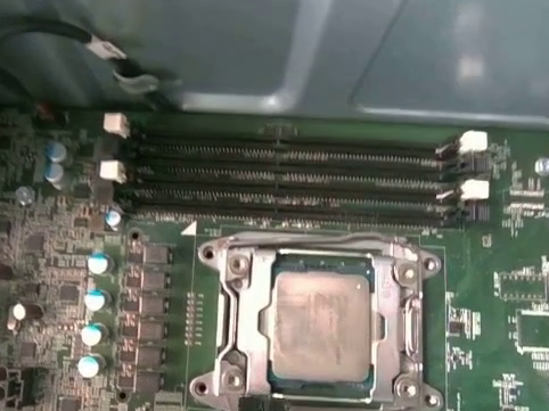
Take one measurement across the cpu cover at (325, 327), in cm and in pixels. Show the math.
Actual size ≈ 8.3 cm
Edge pixels: (218, 326), (422, 328)
Size in pixels = sqrt((422 - 218)^2 + (328 - 326)^2) = 204 px
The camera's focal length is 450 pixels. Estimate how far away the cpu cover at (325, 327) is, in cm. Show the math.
Depth = focal length * actual size / size in pixels = 450 * 8.3 / 204 = 18.3 cm
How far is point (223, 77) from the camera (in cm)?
18.3
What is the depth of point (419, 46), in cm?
14.8
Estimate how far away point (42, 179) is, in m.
0.20
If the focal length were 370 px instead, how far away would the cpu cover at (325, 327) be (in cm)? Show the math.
Depth = focal length * actual size / size in pixels = 370 * 8.3 / 204 = 15.1 cm
